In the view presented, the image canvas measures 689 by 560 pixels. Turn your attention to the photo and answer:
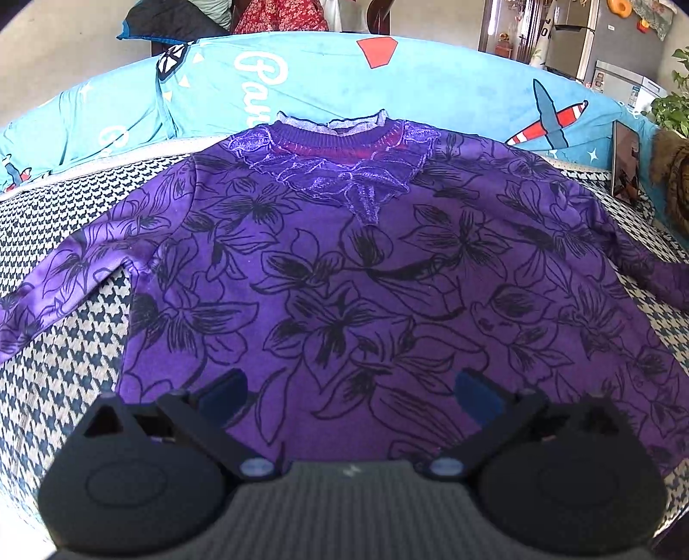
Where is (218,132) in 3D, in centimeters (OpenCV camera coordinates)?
(-20.7, -25.7, 42.2)

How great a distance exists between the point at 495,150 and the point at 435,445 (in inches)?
15.29

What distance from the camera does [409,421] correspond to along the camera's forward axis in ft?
0.583

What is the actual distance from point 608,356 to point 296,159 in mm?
396

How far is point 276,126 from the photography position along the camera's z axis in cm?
38.0

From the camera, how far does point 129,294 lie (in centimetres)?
24.6

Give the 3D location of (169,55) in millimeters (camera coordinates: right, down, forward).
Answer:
(-297, -394, 345)

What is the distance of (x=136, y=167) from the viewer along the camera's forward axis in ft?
1.287

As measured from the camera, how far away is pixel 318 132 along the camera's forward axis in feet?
1.264

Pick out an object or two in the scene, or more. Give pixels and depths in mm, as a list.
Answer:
- blue printed cover (327, 82): 391 mm

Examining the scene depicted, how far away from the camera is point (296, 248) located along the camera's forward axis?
27.2 cm

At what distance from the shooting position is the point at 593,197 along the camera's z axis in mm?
290

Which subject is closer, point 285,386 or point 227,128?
point 285,386

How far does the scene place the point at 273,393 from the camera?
186 millimetres

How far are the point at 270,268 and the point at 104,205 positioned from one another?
11.80 inches

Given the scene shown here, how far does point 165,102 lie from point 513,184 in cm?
52.3

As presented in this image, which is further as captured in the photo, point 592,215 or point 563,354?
point 592,215

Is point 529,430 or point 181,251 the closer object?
point 529,430
